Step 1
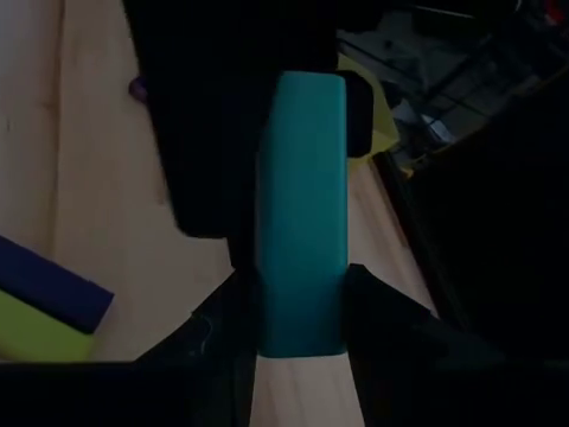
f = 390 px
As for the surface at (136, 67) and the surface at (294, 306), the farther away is the surface at (136, 67).
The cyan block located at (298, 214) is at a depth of 9.9 centimetres.
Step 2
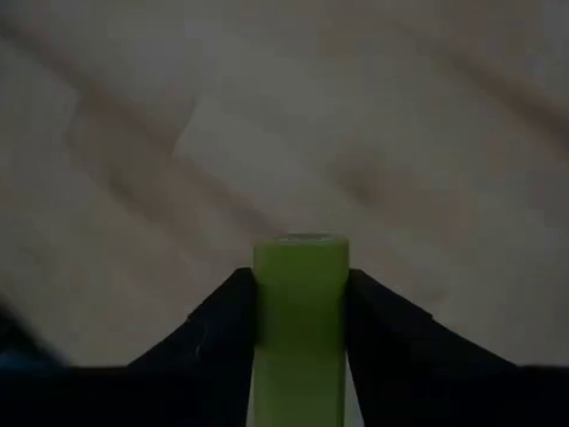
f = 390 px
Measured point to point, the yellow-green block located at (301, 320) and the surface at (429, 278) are 15.3 centimetres apart.
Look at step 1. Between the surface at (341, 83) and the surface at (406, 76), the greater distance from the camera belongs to the surface at (406, 76).
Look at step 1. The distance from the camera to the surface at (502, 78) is 300.8 centimetres.
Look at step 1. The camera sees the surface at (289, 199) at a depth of 9.9 centimetres.
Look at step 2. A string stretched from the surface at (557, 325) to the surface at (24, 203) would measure 36.0 centimetres.
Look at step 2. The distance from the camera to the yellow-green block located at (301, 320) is 9.4 centimetres.
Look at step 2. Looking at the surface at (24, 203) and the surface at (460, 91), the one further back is the surface at (24, 203).
